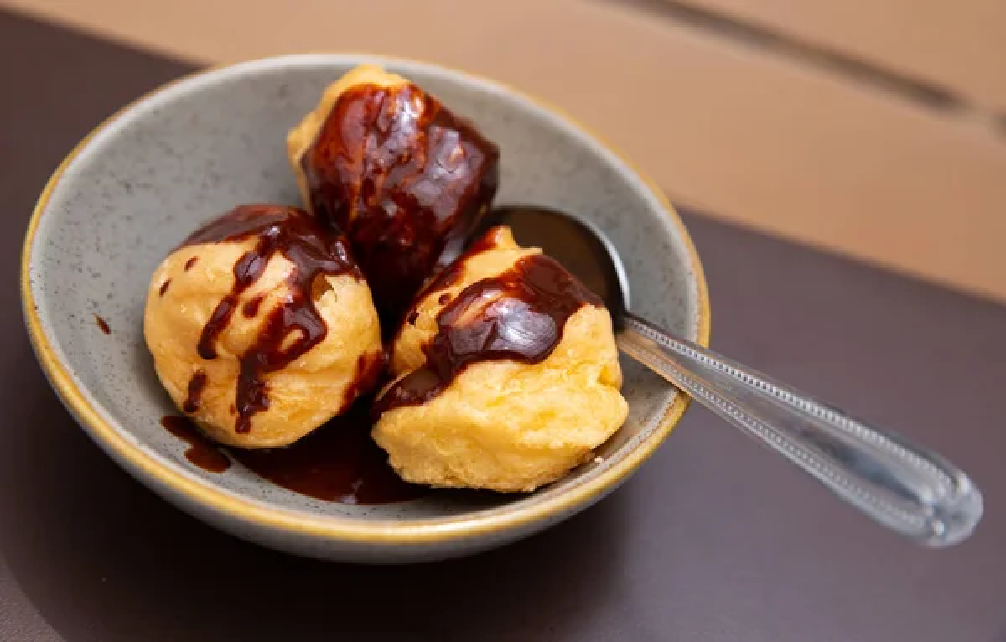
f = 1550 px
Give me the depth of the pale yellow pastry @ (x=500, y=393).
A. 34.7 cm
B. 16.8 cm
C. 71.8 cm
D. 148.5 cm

A

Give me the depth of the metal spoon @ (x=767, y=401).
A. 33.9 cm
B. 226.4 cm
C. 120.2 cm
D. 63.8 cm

A

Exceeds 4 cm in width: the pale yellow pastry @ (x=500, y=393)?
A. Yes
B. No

A

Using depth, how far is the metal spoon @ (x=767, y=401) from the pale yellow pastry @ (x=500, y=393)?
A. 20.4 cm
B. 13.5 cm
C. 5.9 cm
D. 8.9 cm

C

